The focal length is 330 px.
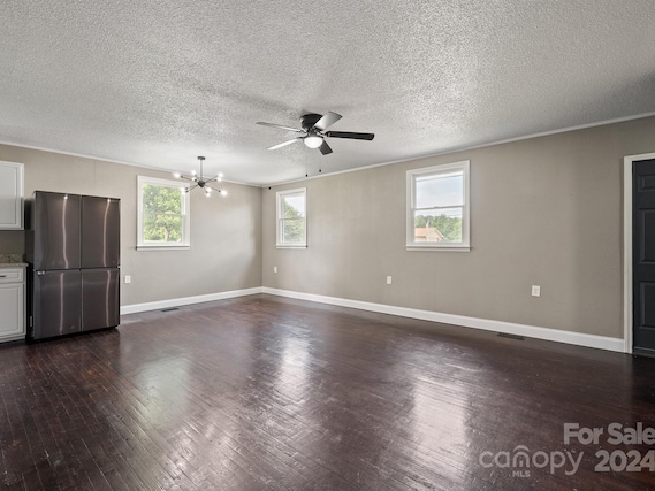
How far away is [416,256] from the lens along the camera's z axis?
5.37m

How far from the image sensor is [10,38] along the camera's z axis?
2092 mm

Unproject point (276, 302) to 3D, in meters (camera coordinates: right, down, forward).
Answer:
(-1.03, 1.16, 6.58)

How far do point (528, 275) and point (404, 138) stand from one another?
2.39 meters

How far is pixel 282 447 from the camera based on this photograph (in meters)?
1.97

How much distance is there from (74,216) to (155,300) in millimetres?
2129

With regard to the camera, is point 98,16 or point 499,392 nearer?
point 98,16

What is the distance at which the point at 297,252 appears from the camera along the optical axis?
7127mm

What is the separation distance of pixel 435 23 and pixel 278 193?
18.9ft

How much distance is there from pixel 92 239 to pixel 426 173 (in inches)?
197

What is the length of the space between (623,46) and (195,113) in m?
3.58

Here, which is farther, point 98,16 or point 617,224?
point 617,224

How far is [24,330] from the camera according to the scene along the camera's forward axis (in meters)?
4.01

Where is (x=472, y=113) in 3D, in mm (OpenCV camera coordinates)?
(1513, -1388, 3524)

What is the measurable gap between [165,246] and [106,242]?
138cm

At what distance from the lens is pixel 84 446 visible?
6.33ft

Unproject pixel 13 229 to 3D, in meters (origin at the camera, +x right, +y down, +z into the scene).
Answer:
(-4.09, -0.21, 4.11)

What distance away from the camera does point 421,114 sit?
352cm

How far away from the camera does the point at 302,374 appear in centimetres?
309

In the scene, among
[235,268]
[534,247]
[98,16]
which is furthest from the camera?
[235,268]

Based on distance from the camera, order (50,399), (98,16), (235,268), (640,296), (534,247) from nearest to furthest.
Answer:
1. (98,16)
2. (50,399)
3. (640,296)
4. (534,247)
5. (235,268)

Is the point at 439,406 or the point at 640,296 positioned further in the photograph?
the point at 640,296

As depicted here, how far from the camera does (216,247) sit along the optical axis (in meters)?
6.88
